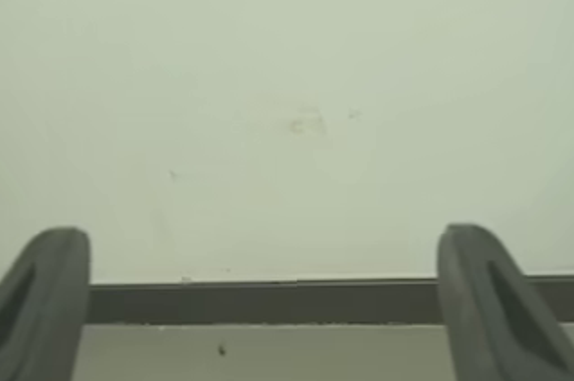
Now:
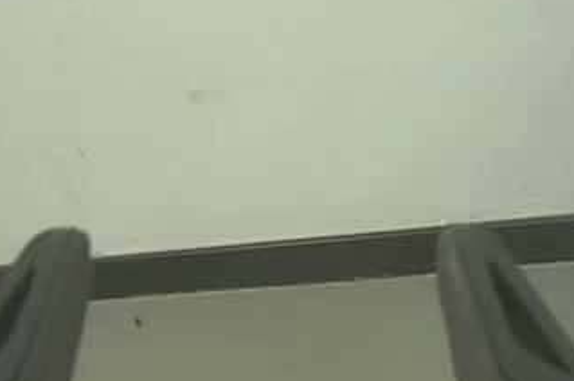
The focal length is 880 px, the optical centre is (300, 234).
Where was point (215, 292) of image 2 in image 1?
[301, 325]
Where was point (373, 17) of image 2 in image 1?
[485, 59]
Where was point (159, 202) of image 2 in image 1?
[251, 232]
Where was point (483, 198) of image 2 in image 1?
out of view
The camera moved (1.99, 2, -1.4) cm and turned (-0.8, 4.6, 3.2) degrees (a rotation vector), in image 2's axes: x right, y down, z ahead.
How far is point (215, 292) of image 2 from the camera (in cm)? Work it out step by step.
Same point in image 1: (301, 325)
Lens distortion: small
With the camera's turn undone = (301, 325) rotated by (0.8, -4.6, -3.2) degrees = (235, 315)
Parallax in y = 315 − 292 = 23 px
Pixels from centre = 315 − 234 = 81 px
Depth = (focal length × move down − pixels from centre × move ahead) ÷ parallax = (880 × 2 − 81 × (-1.4)) ÷ 23 = (1760 − (-113.4)) ÷ 23 = 1873.4 ÷ 23 = 81.5 cm
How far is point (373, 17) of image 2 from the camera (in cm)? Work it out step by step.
Same point in image 1: (485, 59)
Lens distortion: small
With the camera's turn undone = (485, 59) rotated by (0.8, -4.6, -3.2) degrees = (403, 41)
Parallax in x = 403 − 373 = 30 px
Pixels from centre = 403 − 300 = 103 px
Depth = (focal length × move right − pixels from centre × move ahead) ÷ parallax = (880 × 1.99 − 103 × (-1.4)) ÷ 30 = (1751.2 − (-144.2)) ÷ 30 = 1895.4 ÷ 30 = 63.2 cm
